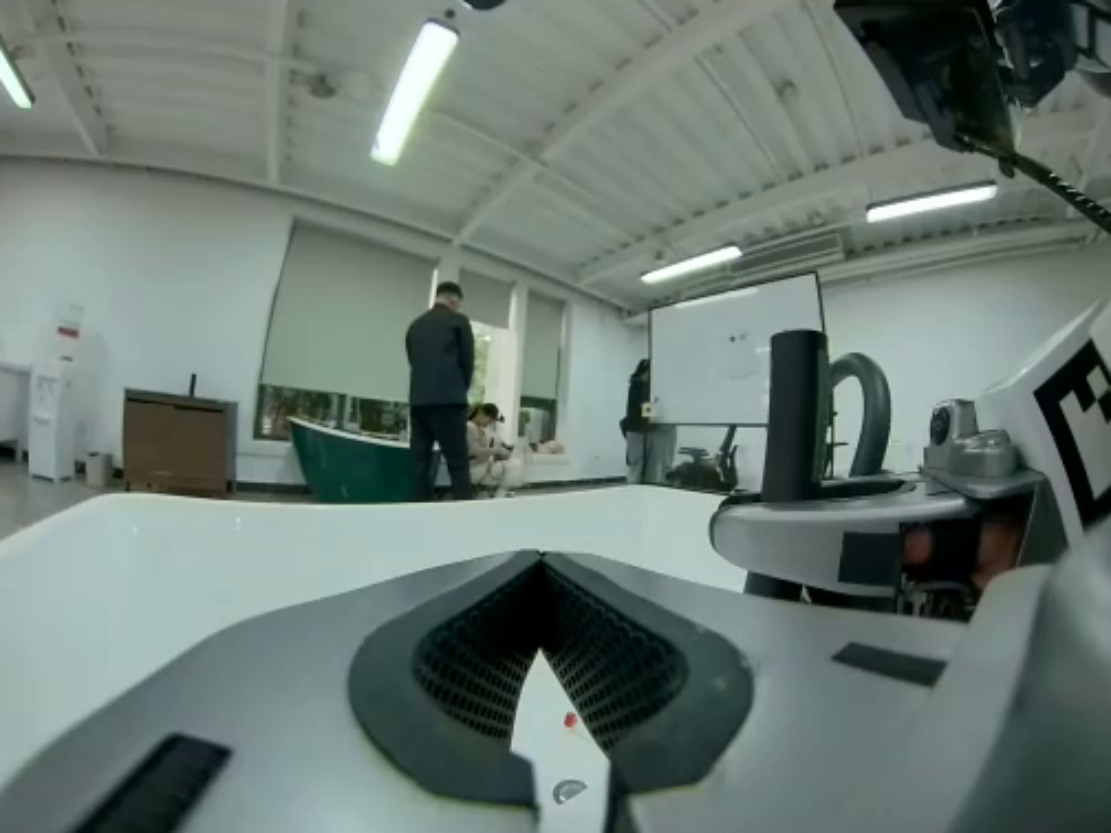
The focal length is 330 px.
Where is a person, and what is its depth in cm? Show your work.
Pixel: (441, 393)
Edges: (408, 390), (468, 390)
Apparent size = 468 - 408 = 60 px
Physical size: about 39.7 cm
Depth = focal length * physical size / apparent size = 330 * 39.7 / 60 = 218.4 cm
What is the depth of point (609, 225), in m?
3.19
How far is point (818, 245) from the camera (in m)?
2.55
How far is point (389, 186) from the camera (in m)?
2.63
